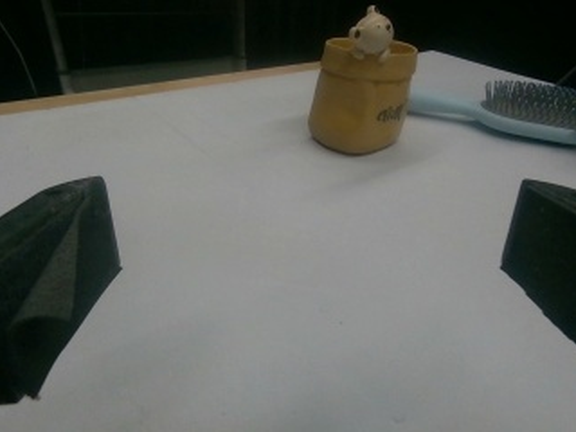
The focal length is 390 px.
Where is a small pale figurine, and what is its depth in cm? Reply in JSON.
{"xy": [371, 33], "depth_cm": 26.1}
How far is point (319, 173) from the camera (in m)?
0.289
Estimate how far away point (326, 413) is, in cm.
13.9
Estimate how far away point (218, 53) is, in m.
1.762
